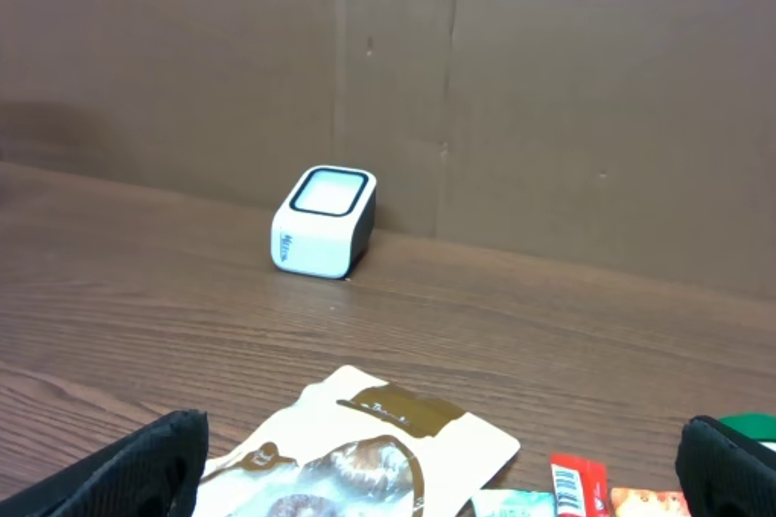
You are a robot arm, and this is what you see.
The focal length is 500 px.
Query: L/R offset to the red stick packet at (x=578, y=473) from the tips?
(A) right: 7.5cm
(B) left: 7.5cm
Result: (A)
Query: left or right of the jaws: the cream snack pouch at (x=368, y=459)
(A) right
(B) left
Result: (B)
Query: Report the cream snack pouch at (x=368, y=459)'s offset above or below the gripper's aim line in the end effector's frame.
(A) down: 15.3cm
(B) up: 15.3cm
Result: (A)
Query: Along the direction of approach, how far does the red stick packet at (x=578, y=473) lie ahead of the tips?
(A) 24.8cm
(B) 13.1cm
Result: (B)
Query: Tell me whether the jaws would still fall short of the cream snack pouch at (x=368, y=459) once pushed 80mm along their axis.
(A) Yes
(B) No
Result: (A)
